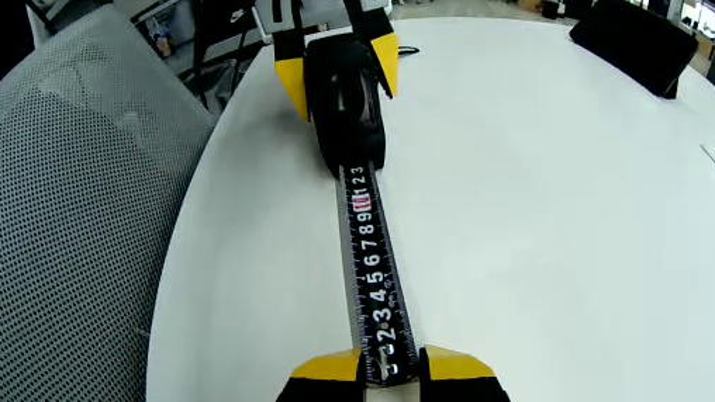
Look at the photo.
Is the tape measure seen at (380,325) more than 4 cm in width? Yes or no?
no
